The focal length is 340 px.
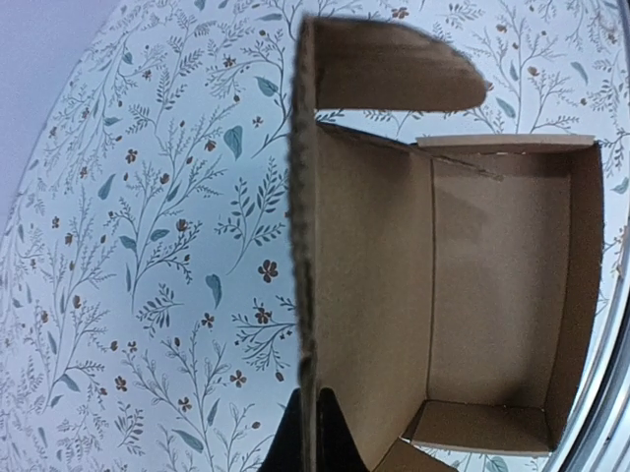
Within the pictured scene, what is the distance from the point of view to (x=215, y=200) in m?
0.283

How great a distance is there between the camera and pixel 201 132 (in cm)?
30.0

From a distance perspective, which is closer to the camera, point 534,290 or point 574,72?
point 534,290

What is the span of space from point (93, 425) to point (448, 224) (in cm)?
40.2

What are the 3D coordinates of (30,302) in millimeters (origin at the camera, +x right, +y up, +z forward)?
(-367, -94, 323)

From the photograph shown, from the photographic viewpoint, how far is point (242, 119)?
0.959ft

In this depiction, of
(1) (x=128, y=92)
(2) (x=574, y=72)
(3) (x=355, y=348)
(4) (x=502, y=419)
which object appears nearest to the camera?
(3) (x=355, y=348)

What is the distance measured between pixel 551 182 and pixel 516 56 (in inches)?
6.65

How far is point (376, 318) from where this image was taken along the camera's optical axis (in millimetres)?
130

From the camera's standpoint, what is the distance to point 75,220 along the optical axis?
0.321 meters

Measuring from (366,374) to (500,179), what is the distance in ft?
0.454

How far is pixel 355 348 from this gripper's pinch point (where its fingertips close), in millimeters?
28

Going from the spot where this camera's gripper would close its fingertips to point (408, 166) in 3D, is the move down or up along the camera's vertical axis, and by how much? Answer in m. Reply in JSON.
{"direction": "up", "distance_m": 0.085}

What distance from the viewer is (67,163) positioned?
34.3cm

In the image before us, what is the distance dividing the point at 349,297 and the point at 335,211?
30 mm

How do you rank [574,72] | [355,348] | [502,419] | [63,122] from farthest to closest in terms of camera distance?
[63,122] → [574,72] → [502,419] → [355,348]

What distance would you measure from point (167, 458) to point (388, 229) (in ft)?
0.981

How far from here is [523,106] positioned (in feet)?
0.785

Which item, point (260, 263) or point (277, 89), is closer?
point (260, 263)

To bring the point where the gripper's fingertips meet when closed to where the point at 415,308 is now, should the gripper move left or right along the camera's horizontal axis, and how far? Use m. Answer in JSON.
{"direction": "right", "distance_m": 0.057}

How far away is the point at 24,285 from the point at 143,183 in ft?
0.819

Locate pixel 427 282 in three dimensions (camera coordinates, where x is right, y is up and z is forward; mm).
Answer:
(69, -31, 193)

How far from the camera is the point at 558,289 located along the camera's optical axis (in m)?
0.166

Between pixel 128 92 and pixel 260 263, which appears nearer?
pixel 260 263

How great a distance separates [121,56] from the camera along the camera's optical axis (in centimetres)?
35.8

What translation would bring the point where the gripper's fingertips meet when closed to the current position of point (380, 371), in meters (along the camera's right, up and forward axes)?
(0.029, -0.009, 0.043)

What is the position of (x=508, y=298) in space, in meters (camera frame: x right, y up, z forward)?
(0.123, -0.043, 0.184)
